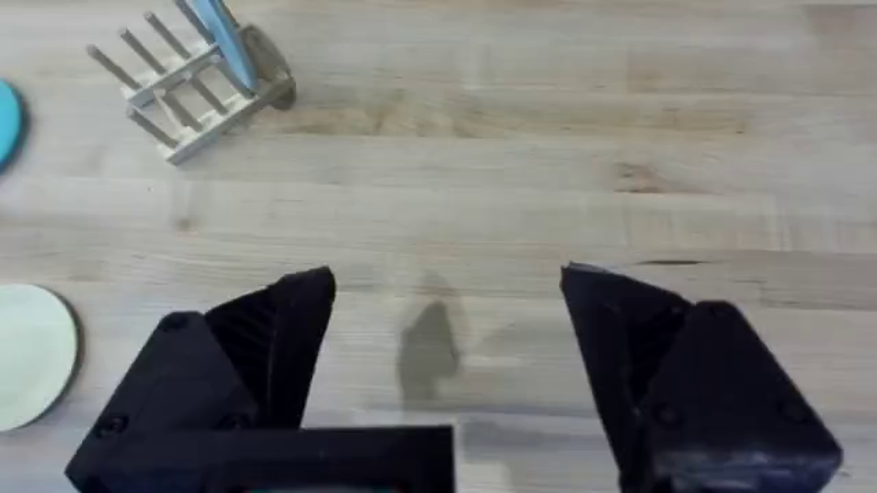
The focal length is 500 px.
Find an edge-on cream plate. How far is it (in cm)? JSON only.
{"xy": [37, 326], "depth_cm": 41.1}
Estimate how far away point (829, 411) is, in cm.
37.5
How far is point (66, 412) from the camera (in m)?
0.395
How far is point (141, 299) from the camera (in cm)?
41.3
